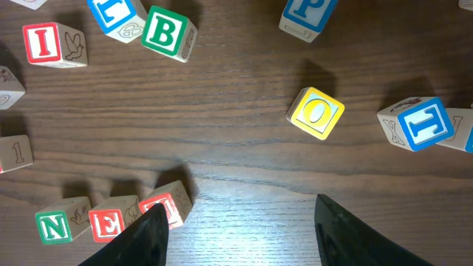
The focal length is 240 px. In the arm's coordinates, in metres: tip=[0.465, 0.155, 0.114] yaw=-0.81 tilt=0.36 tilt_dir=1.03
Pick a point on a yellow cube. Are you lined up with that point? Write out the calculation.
Yellow cube: at (315, 111)
Where the gripper would land: (247, 160)
Offset right in the image ≈ 0.050 m
Offset up in the image ≈ 0.044 m
Image right, in the arm's axes = (cos(yaw), sin(yaw)) = (cos(-0.81), sin(-0.81)) = (0.689, -0.724)
Image up, in the arm's axes = (-sin(yaw), cos(yaw)) = (0.724, 0.689)
Move = offset right × image right + offset up × image up = 0.050 × (0.689, -0.724) + 0.044 × (0.724, 0.689) = (0.066, -0.006) m
New position = tip + move = (0.465, 0.155) + (0.066, -0.006) = (0.531, 0.149) m
Distance to move = √(0.066² + (-0.006)²) = 0.066 m
Lined up (within 0.02 m)? 0.066 ≥ 0.02, so no
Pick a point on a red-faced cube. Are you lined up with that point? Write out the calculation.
Red-faced cube: at (112, 216)
Where the gripper would land: (247, 160)
Offset right in the image ≈ -0.112 m
Offset up in the image ≈ -0.047 m
Image right, in the arm's axes = (cos(yaw), sin(yaw)) = (cos(-0.81), sin(-0.81)) = (0.689, -0.724)
Image up, in the arm's axes = (-sin(yaw), cos(yaw)) = (0.724, 0.689)
Move = offset right × image right + offset up × image up = -0.112 × (0.689, -0.724) + (-0.047) × (0.724, 0.689) = (-0.111, 0.049) m
New position = tip + move = (0.465, 0.155) + (-0.111, 0.049) = (0.354, 0.204) m
Distance to move = √((-0.111)² + 0.049²) = 0.121 m
Lined up (within 0.02 m)? 0.121 ≥ 0.02, so no
